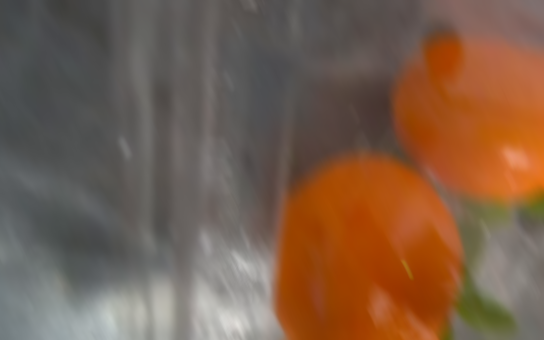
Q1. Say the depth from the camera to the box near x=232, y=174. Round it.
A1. 12 cm.

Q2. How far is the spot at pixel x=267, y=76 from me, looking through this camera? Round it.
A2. 12 cm.

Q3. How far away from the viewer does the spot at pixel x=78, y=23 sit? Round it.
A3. 11 cm.

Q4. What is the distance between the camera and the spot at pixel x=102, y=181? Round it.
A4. 12 cm.

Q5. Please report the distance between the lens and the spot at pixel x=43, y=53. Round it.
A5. 11 cm.

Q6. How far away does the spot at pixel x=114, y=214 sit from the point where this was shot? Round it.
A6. 12 cm.

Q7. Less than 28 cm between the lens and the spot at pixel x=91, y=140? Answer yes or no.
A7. Yes.

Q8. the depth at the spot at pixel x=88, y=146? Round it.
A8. 11 cm.

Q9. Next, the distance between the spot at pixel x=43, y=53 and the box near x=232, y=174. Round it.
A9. 6 cm.

